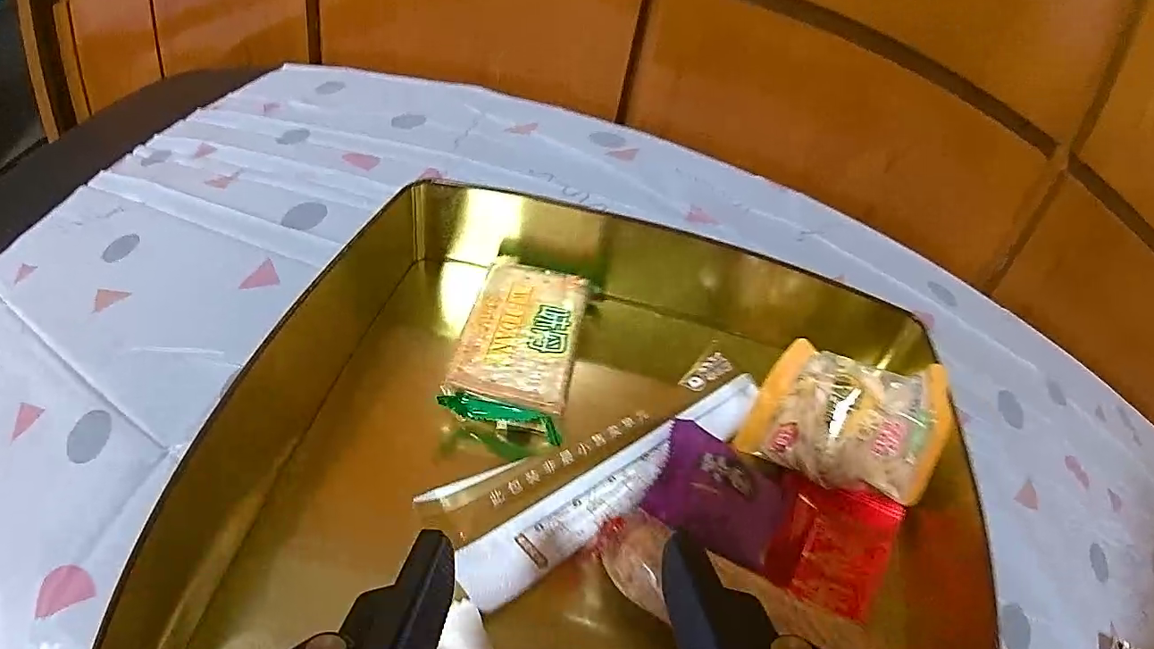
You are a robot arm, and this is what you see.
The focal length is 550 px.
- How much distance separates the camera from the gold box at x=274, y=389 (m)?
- 0.185 m
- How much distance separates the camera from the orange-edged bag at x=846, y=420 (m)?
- 0.215 m
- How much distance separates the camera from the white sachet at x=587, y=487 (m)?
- 0.193 m
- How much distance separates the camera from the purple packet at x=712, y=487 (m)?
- 0.185 m
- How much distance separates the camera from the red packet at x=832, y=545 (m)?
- 0.194 m
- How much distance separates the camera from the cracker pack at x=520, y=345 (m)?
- 0.226 m
